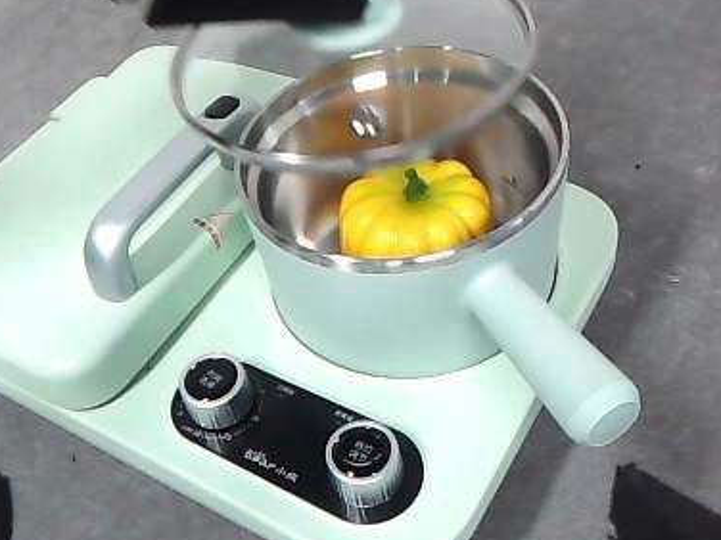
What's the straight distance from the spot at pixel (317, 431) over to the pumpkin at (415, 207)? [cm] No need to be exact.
12
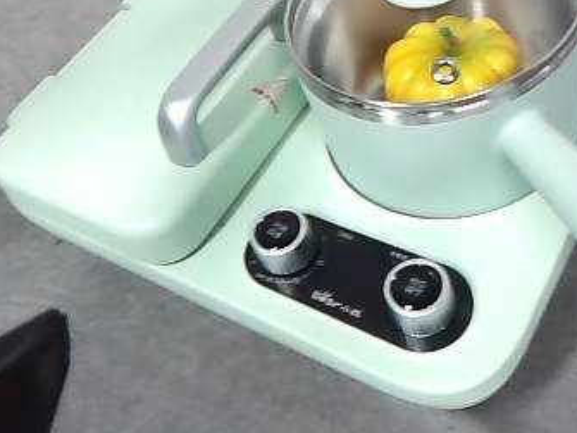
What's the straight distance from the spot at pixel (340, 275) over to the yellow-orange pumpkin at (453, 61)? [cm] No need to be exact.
13
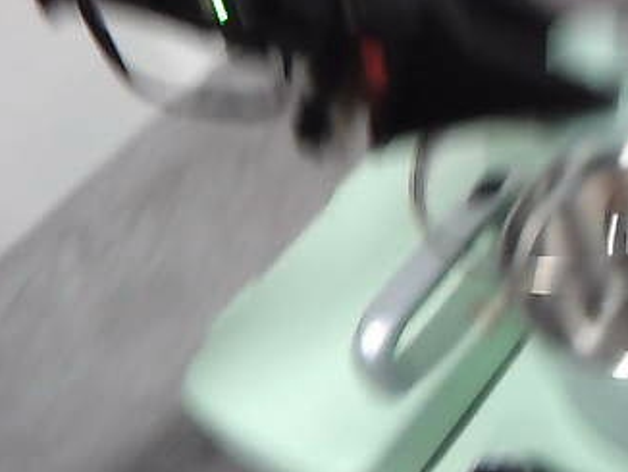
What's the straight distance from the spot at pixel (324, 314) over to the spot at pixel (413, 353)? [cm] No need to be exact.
8
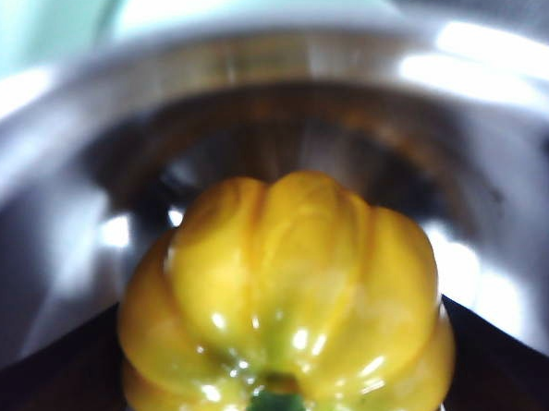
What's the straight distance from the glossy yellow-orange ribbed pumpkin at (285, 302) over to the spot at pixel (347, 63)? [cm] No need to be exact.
9
